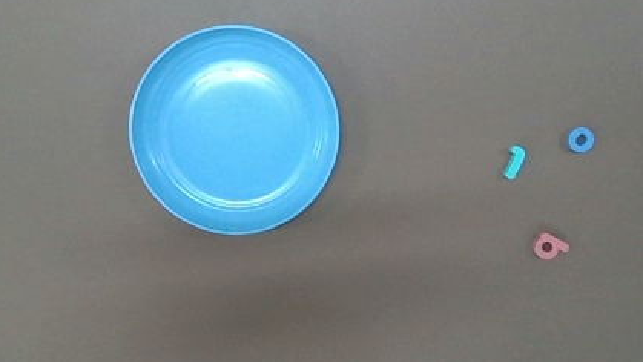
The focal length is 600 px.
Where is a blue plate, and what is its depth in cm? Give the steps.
Position in the image: (234, 112)
Edges: (129, 129), (338, 129)
Apparent span = 338 - 129 = 209 px
Physical span ≈ 19.7 cm
Depth = focal length * physical span / apparent span = 600 * 19.7 / 209 = 56.6 cm
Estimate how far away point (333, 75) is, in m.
0.575
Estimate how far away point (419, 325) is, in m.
0.613
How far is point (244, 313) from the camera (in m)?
0.612
